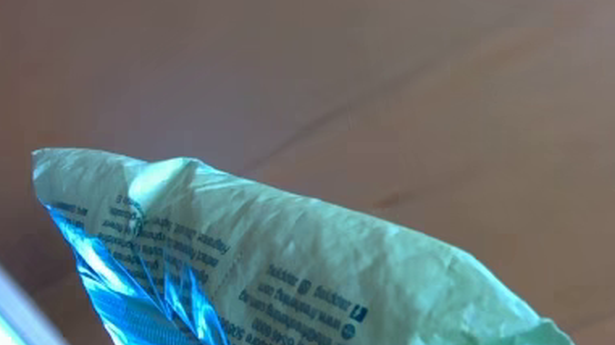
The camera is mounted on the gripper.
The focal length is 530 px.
From the viewpoint of this photo, the surface at <310, 5> is 0.21 m away.
In this image, the depth of the surface at <189, 49> is roughly 0.22 m.
The scene depth at the surface at <234, 110> is 0.23 m.
